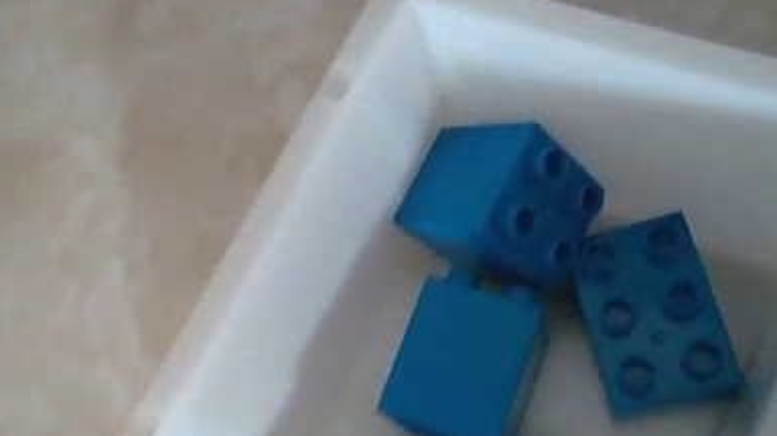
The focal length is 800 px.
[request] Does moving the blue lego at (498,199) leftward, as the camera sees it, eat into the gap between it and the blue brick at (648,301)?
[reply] no
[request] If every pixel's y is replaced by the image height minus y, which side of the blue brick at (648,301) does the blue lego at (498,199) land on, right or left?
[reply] left
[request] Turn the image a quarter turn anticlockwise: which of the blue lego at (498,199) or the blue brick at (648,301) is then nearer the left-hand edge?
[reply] the blue lego
